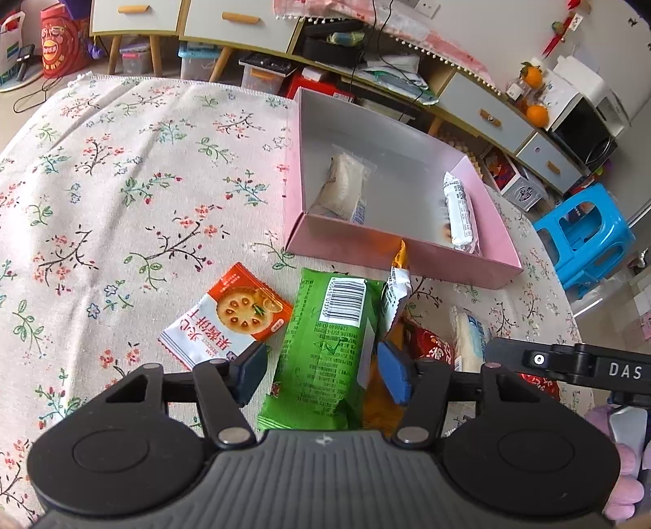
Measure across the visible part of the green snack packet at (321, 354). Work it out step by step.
True size ≈ 4.7 cm
Endpoints: (281, 348), (369, 362)
Size in the image = √((369 − 281)² + (362 − 348)²) = 89 px
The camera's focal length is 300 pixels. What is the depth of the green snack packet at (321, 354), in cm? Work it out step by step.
Distance = focal length × true size / size in the image = 300 × 4.7 / 89 = 15.8 cm
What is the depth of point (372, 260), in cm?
24.1
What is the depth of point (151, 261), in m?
0.183
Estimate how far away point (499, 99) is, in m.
0.861
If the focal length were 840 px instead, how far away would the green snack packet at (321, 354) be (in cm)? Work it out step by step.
Distance = focal length × true size / size in the image = 840 × 4.7 / 89 = 44.4 cm
